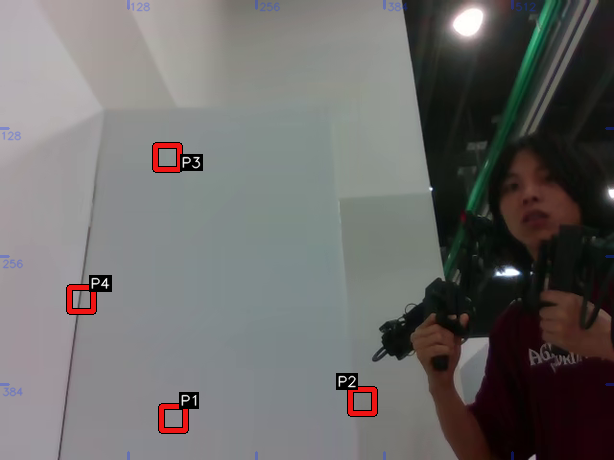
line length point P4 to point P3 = 27.1 cm.
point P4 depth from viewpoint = 85.6 cm.
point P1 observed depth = 78.3 cm.
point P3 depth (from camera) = 97.6 cm.
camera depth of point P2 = 184.4 cm.
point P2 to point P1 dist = 115.7 cm.
